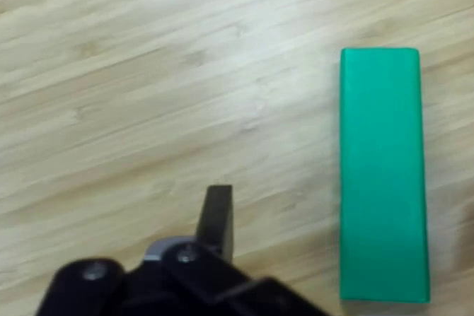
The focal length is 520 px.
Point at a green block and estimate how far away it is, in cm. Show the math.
Location: (382, 138)
Edges: (384, 48), (384, 300)
Size in pixels = 300 − 48 = 252 px
Actual size ≈ 8.9 cm
Distance from the camera = focal length × actual size ÷ size in pixels = 520 × 8.9 ÷ 252 = 18.4 cm
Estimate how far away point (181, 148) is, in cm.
20.5
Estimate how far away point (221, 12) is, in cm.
21.7
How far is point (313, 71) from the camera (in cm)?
20.9
